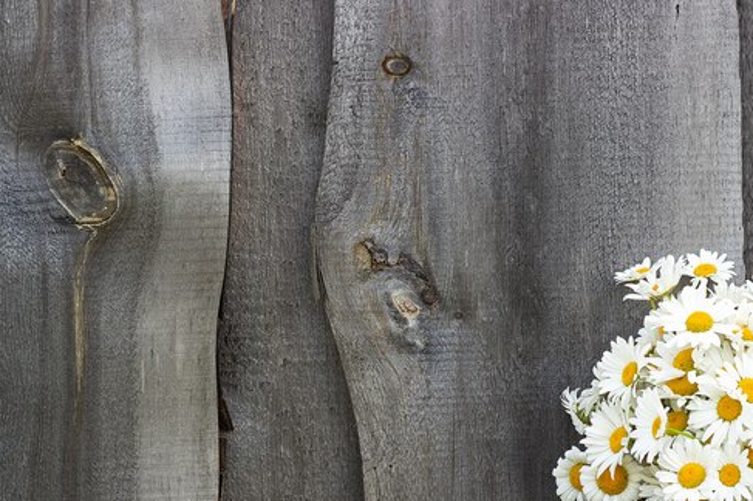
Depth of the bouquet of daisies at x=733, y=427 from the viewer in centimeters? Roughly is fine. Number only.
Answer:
110
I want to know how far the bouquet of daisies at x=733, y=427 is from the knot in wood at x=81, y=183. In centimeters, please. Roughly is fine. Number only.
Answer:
47
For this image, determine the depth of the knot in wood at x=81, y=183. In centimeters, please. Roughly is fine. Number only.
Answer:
119
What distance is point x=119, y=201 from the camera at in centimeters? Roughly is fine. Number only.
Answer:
118
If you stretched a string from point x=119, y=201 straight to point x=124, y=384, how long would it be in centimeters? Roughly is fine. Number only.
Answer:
12
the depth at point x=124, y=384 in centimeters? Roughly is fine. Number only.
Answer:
120
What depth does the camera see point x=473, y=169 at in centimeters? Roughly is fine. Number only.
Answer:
120
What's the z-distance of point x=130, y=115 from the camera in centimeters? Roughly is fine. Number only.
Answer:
119
